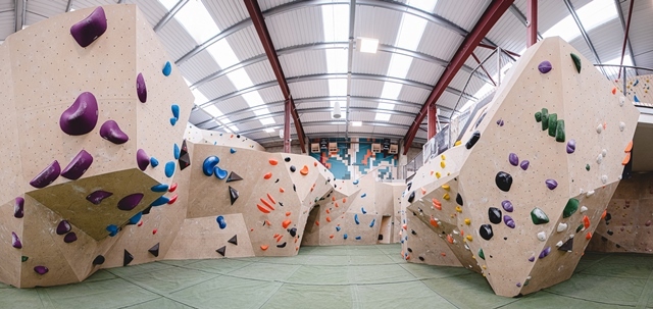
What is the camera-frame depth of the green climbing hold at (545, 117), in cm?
283.2
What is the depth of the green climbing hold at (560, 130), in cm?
278.7
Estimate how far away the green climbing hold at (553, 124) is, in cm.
280.3
